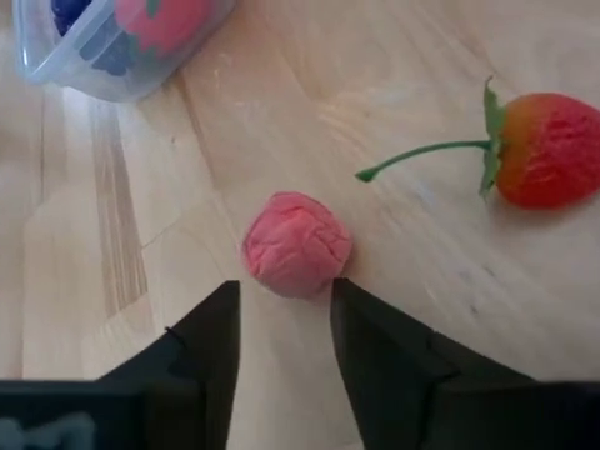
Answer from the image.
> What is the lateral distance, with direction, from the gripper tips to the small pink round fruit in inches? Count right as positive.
+0.1
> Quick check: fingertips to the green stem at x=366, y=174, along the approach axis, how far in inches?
1.0
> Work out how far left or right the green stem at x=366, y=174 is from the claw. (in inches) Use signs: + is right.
+1.0
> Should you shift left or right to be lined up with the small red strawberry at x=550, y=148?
right
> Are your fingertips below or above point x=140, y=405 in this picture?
above
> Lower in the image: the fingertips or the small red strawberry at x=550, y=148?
the fingertips
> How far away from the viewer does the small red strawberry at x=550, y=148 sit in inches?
3.3
